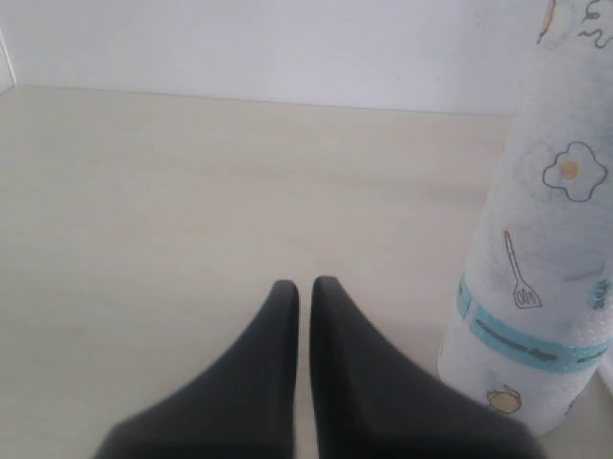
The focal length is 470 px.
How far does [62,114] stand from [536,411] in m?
0.616

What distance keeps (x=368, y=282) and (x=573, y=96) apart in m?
0.228

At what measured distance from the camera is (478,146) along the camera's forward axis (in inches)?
23.14

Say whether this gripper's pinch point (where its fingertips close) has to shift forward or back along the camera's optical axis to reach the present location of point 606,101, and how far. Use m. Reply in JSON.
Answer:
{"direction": "forward", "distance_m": 0.055}

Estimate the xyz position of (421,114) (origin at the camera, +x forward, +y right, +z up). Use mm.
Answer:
(665, 165, 132)

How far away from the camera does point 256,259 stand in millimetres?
398

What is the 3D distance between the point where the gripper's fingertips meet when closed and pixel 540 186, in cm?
13.7

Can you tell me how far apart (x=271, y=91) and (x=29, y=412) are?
1.624 feet

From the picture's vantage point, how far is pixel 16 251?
1.303 feet

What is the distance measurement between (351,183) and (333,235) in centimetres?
9.7

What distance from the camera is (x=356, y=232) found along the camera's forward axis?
434 mm

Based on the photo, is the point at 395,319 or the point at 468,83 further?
the point at 468,83

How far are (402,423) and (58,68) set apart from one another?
0.749 meters

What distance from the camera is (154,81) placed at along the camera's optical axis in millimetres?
674

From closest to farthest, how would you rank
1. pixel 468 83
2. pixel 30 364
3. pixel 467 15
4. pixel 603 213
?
pixel 603 213 < pixel 30 364 < pixel 467 15 < pixel 468 83

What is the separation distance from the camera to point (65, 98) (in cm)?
66.2

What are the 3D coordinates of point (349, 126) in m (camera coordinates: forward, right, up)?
(0.624, 0.059, 0.108)

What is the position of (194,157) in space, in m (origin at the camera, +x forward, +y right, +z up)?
(0.539, -0.125, 0.058)

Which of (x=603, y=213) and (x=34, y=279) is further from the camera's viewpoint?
(x=34, y=279)

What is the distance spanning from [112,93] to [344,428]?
71.5cm

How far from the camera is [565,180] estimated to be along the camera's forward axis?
19.5 centimetres

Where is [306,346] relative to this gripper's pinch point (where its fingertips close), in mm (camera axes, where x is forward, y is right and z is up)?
(213, -1, -66)

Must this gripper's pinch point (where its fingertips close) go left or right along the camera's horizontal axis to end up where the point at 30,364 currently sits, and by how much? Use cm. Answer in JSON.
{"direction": "left", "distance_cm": 17.9}

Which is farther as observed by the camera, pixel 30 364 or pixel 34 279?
pixel 34 279

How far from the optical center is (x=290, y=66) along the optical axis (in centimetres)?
64.4

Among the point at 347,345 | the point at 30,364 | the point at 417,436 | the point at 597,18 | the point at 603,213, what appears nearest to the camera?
the point at 417,436

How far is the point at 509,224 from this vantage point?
22.4 centimetres
